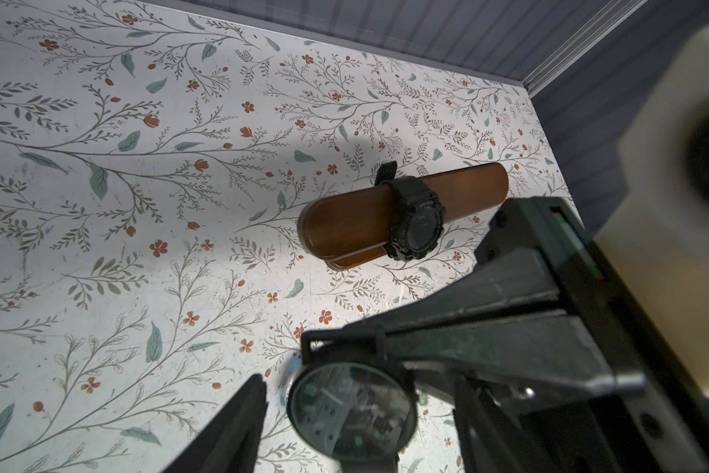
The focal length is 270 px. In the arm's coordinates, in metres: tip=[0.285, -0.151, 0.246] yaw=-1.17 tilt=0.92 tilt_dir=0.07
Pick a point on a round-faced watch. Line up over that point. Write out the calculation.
Round-faced watch: at (351, 410)
Going straight down, the gripper lands at: (355, 386)
Offset right in the picture ≈ -0.006 m
Offset up in the picture ≈ -0.005 m
Picture right, in the arm's axes = (cos(yaw), sin(yaw)) = (cos(-1.17), sin(-1.17)) = (0.390, -0.921)
Picture up, in the arm's axes = (-sin(yaw), cos(yaw)) = (0.921, 0.390)
Move = offset right × picture right + offset up × picture up = -0.006 × (0.390, -0.921) + (-0.005) × (0.921, 0.390) = (-0.007, 0.004) m
New position = tip + move = (0.285, -0.151) + (-0.007, 0.004) = (0.278, -0.147) m
Distance to move = √((-0.007)² + 0.004²) = 0.008 m
Lined up before the move (within 0.02 m)? 0.008 < 0.02, so yes
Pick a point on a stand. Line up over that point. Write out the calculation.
Stand: at (345, 224)
Going straight down, the gripper lands at: (355, 386)
Offset right in the picture ≈ 0.022 m (measured parallel to the ground, though from here the point appears left of the landing spot)
Offset up in the picture ≈ 0.094 m
Picture right, in the arm's axes = (cos(yaw), sin(yaw)) = (cos(-1.17), sin(-1.17)) = (0.390, -0.921)
Picture up, in the arm's axes = (-sin(yaw), cos(yaw)) = (0.921, 0.390)
Move = offset right × picture right + offset up × picture up = 0.022 × (0.390, -0.921) + 0.094 × (0.921, 0.390) = (0.095, 0.016) m
New position = tip + move = (0.285, -0.151) + (0.095, 0.016) = (0.380, -0.135) m
Distance to move = √(0.095² + 0.016²) = 0.096 m
Lined up before the move (within 0.02 m)? 0.096 ≥ 0.02, so no
